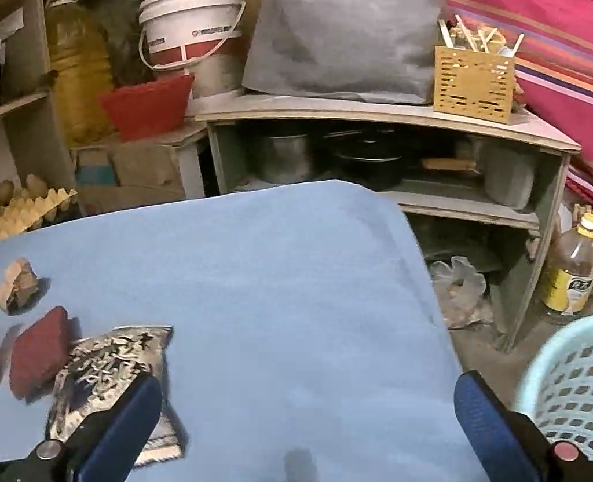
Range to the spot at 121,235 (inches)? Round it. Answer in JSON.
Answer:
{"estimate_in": 16}
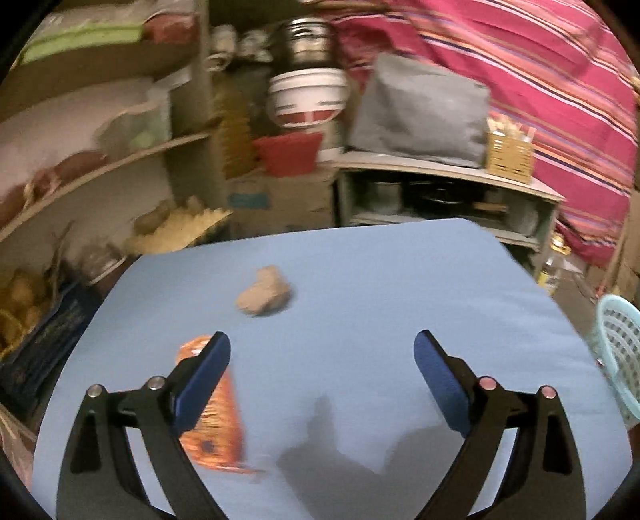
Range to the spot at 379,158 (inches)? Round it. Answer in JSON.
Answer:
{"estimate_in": 29}
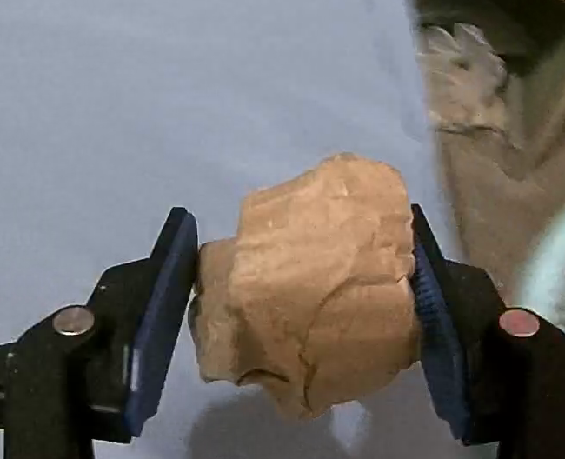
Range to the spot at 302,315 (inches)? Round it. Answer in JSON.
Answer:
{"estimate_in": 4}
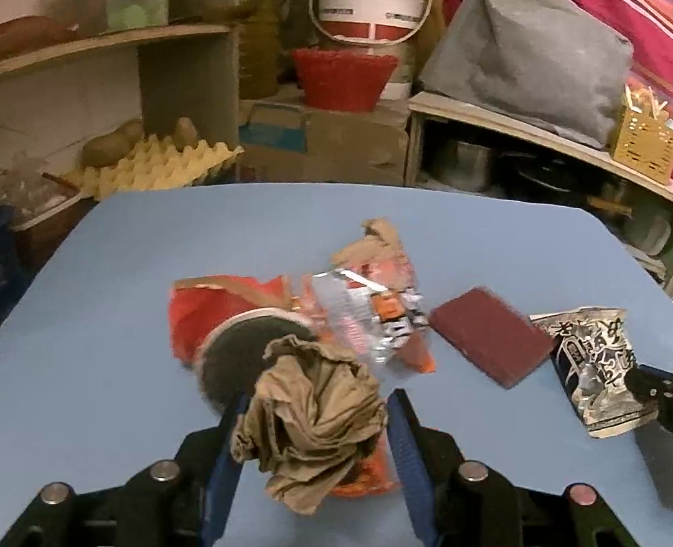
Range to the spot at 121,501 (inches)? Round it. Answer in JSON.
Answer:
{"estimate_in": 2}
